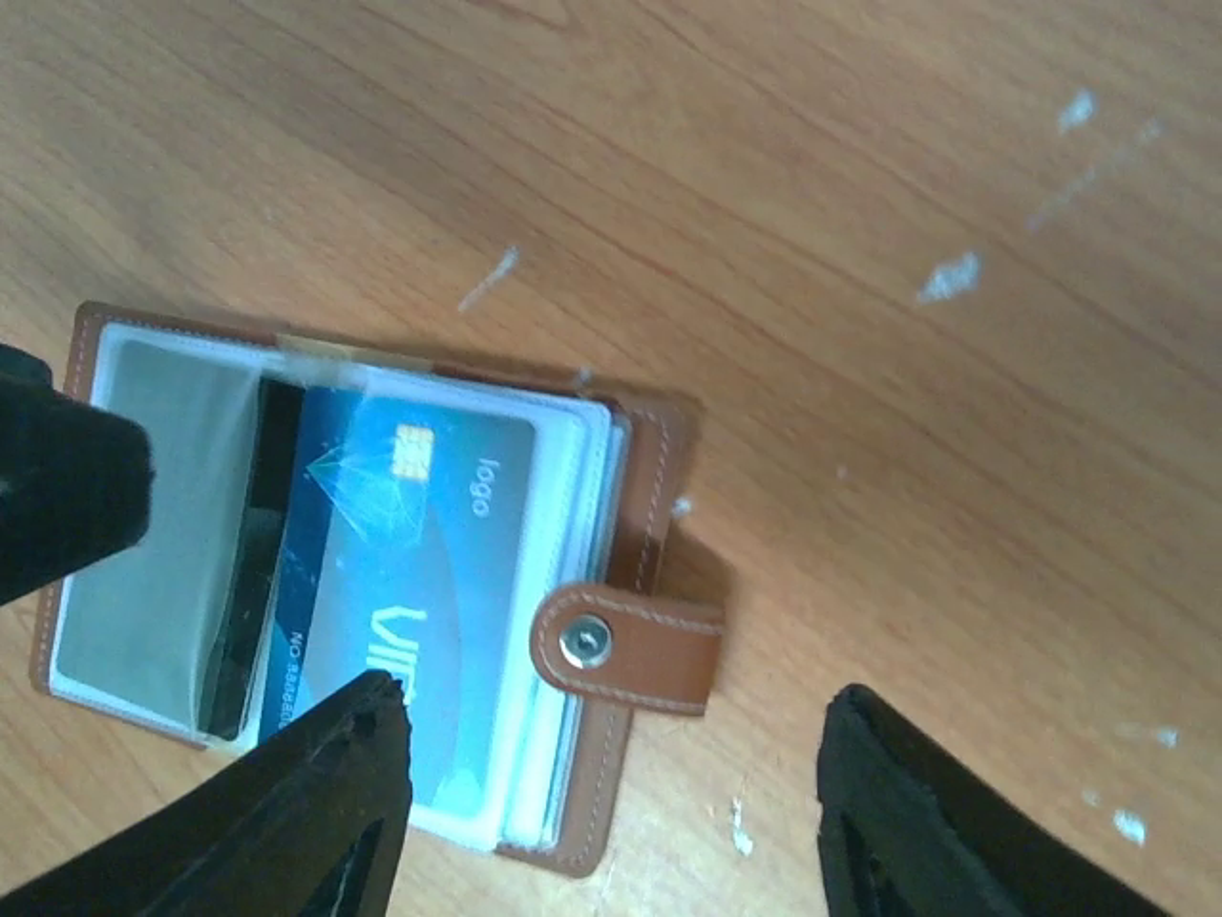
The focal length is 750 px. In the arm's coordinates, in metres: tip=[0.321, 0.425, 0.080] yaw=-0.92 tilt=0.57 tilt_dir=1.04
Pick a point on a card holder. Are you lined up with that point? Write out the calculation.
Card holder: pixel (659, 644)
Going straight down, the gripper lands at: (685, 632)
Error right in the image ≈ -0.005 m
Error up in the image ≈ -0.002 m
Image right, in the arm's axes = (cos(yaw), sin(yaw)) = (cos(-0.92), sin(-0.92)) = (0.606, -0.796)
Image up, in the arm's axes = (-sin(yaw), cos(yaw)) = (0.796, 0.606)
Move = error right · image right + error up · image up = -0.005 · (0.606, -0.796) + (-0.002) · (0.796, 0.606) = (-0.005, 0.003) m
Target = tip + move = (0.321, 0.425) + (-0.005, 0.003) = (0.316, 0.428) m
Distance to move = √((-0.005)² + 0.003²) = 0.006 m
Lined up (within 0.02 m)? 0.006 < 0.02, so yes
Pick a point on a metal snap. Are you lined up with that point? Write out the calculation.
Metal snap: pixel (587, 635)
Going straight down, the gripper lands at: (685, 632)
Error right in the image ≈ -0.018 m
Error up in the image ≈ 0.000 m
Image right, in the arm's axes = (cos(yaw), sin(yaw)) = (cos(-0.92), sin(-0.92)) = (0.606, -0.796)
Image up, in the arm's axes = (-sin(yaw), cos(yaw)) = (0.796, 0.606)
Move = error right · image right + error up · image up = -0.018 · (0.606, -0.796) + 0.000 · (0.796, 0.606) = (-0.011, 0.014) m
Target = tip + move = (0.321, 0.425) + (-0.011, 0.014) = (0.310, 0.439) m
Distance to move = √((-0.011)² + 0.014²) = 0.018 m
Lined up (within 0.02 m)? 0.018 < 0.02, so yes
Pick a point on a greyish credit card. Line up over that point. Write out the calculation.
Greyish credit card: pixel (409, 491)
Going straight down, the gripper lands at: (685, 632)
Error right in the image ≈ -0.059 m
Error up in the image ≈ 0.027 m
Image right, in the arm's axes = (cos(yaw), sin(yaw)) = (cos(-0.92), sin(-0.92)) = (0.606, -0.796)
Image up, in the arm's axes = (-sin(yaw), cos(yaw)) = (0.796, 0.606)
Move = error right · image right + error up · image up = -0.059 · (0.606, -0.796) + 0.027 · (0.796, 0.606) = (-0.014, 0.063) m
Target = tip + move = (0.321, 0.425) + (-0.014, 0.063) = (0.307, 0.488) m
Distance to move = √((-0.014)² + 0.063²) = 0.065 m
Already lined up (within 0.02 m)? 0.065 ≥ 0.02, so no
